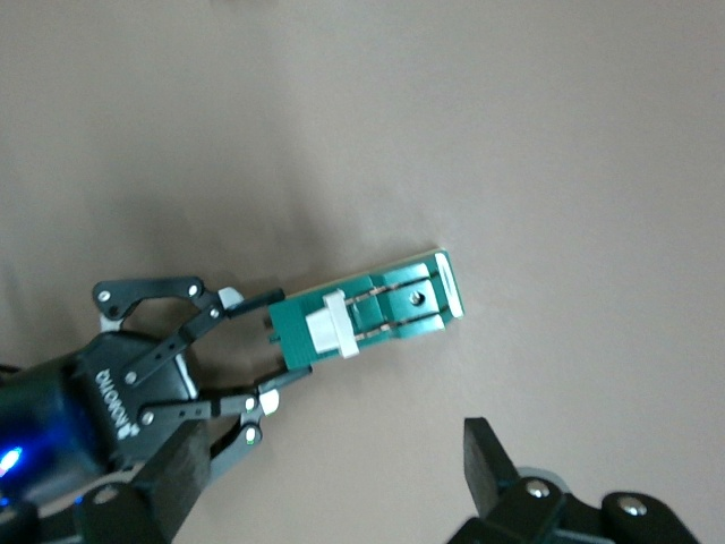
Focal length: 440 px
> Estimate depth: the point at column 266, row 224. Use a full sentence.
The camera is separated from the point at column 266, row 224 by 29.9 cm.
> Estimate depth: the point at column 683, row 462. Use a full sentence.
The camera is separated from the point at column 683, row 462 by 32.0 cm.
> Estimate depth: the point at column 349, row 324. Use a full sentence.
The camera is separated from the point at column 349, row 324 by 26.2 cm.
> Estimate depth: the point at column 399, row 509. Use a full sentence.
The camera is separated from the point at column 399, row 509 by 31.7 cm.
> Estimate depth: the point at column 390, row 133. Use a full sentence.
The camera is separated from the point at column 390, row 133 by 29.8 cm.
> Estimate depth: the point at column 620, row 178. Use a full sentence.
The camera is separated from the point at column 620, row 178 by 30.4 cm.
